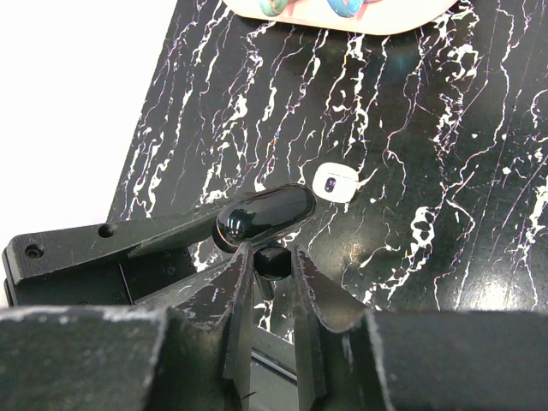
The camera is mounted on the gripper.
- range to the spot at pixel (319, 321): 2.6 inches
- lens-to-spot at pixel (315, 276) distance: 4.1 inches
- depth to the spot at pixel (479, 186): 13.5 inches
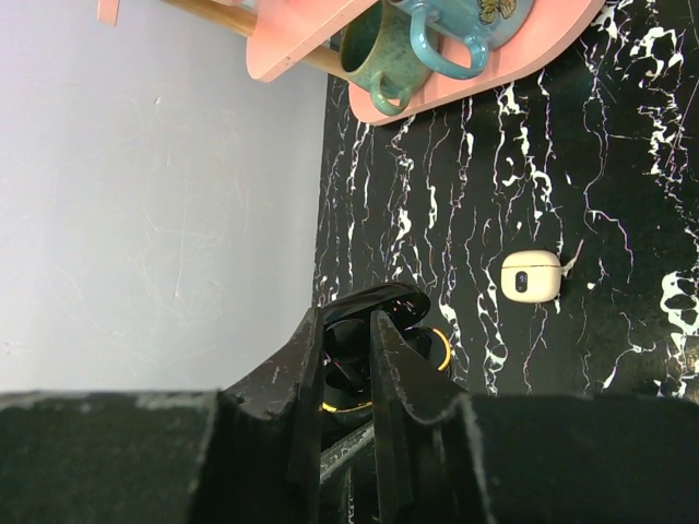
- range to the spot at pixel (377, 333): 4.7 inches
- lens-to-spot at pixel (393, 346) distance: 4.2 inches
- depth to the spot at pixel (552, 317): 14.4 inches
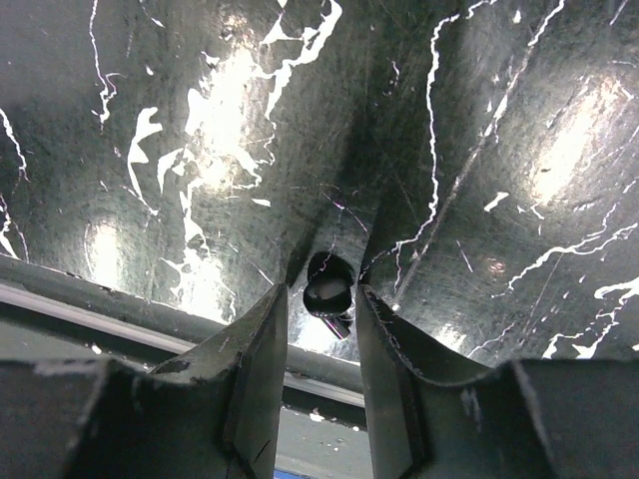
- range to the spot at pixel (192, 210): 5.6 inches
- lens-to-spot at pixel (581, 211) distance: 4.8 inches
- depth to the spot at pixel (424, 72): 4.3 inches
